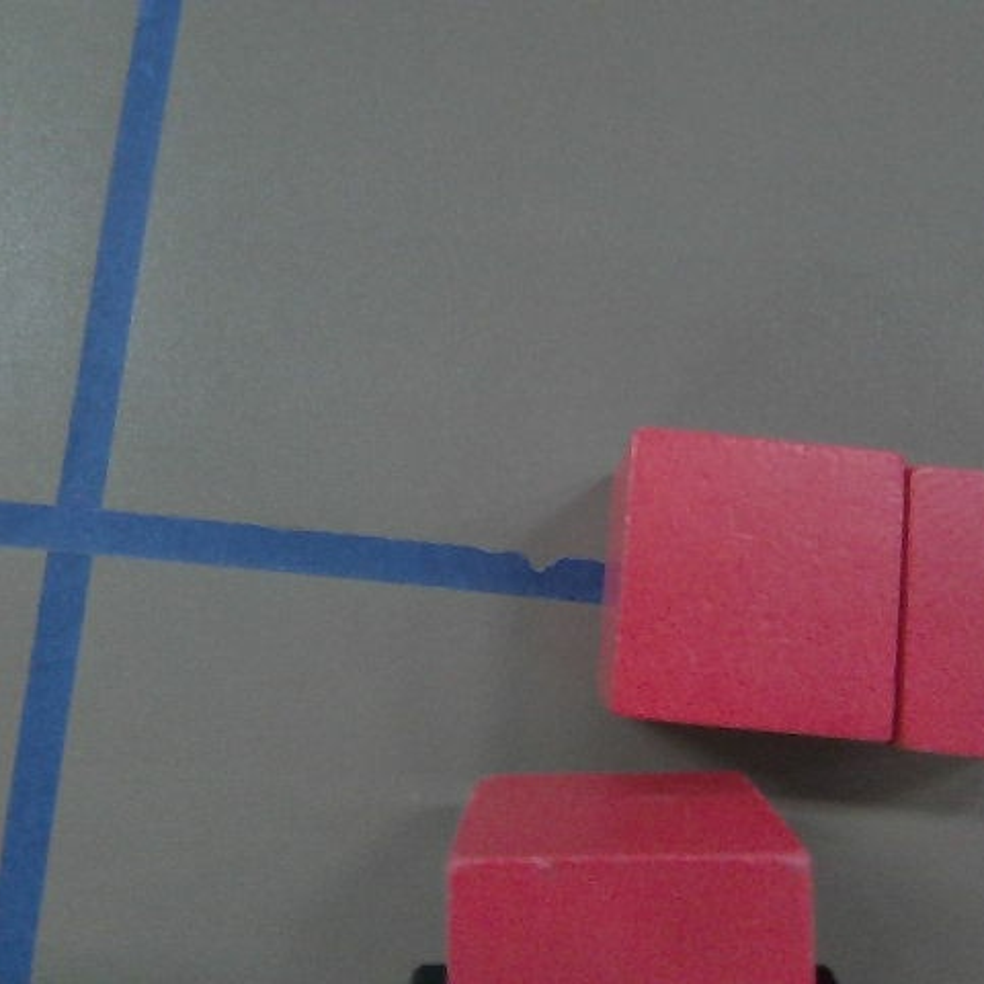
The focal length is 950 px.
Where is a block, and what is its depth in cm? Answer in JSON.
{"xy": [589, 880], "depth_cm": 13.4}
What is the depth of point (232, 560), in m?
0.211
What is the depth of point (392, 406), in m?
0.217
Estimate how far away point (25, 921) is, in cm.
20.1
